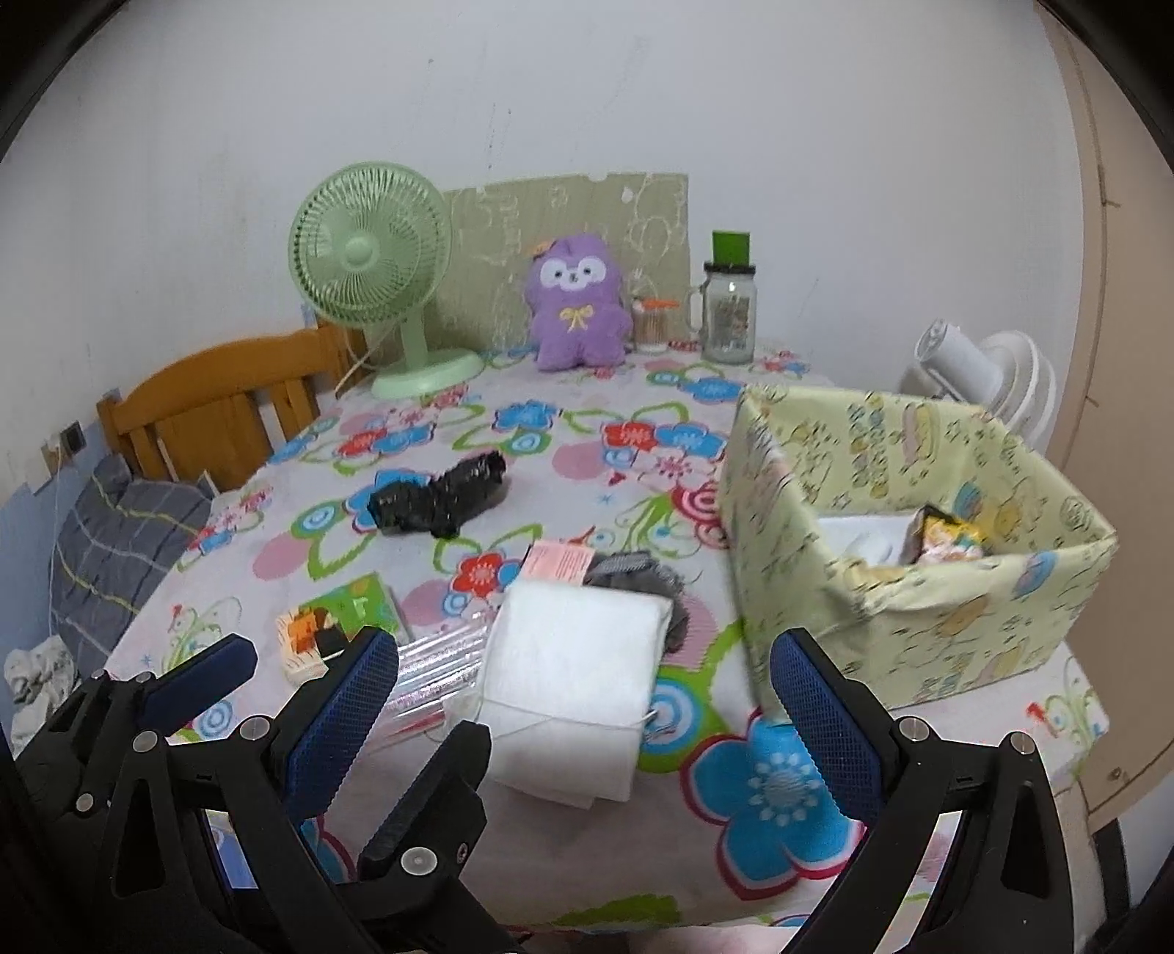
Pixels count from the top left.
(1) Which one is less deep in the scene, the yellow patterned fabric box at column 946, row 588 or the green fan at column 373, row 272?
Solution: It's the yellow patterned fabric box.
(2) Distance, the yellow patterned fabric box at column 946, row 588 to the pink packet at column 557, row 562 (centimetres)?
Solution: That's roughly 20.7 cm.
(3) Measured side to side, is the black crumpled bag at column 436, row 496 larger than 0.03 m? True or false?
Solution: true
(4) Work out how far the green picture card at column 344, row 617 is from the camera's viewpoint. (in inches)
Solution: Somewhere near 8.5 in.
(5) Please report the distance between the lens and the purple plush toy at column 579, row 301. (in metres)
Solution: The depth is 0.560 m.
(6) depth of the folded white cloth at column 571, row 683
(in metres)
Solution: Depth: 0.163 m.
